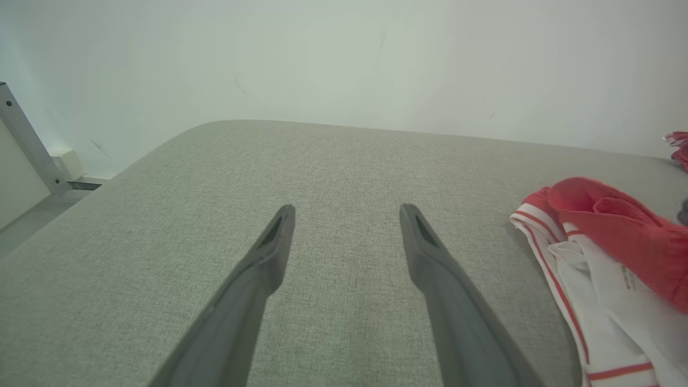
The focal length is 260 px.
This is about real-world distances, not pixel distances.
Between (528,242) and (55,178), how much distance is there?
102.7 cm

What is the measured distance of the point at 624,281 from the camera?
167mm

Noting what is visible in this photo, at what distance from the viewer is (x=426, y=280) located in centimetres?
8.2

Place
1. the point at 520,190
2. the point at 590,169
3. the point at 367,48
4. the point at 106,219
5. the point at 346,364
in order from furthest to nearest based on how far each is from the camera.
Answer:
the point at 367,48, the point at 590,169, the point at 520,190, the point at 106,219, the point at 346,364

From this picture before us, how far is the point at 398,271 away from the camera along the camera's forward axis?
210 mm

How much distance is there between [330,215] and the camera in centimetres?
25.5

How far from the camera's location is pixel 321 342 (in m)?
0.17

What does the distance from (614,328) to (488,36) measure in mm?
571

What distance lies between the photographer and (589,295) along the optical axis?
0.18 m

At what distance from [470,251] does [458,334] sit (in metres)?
0.18

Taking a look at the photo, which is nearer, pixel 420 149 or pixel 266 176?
pixel 266 176

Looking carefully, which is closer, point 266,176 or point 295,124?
point 266,176

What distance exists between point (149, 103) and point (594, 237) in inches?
34.13

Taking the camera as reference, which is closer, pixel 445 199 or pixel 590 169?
pixel 445 199

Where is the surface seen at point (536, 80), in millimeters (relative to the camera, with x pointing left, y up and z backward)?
(-423, 274, -558)

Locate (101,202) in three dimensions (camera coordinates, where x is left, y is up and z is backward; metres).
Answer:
(0.268, 0.003, -0.277)

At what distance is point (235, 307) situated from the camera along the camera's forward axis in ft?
0.22

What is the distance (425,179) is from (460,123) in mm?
398

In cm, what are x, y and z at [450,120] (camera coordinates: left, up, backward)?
(-25.2, 20.3, -61.9)

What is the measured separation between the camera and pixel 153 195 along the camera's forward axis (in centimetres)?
28.3

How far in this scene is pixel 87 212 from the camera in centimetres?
26.4

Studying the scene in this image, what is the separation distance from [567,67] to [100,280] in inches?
32.80

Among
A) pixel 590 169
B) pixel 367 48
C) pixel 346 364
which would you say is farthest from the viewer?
pixel 367 48
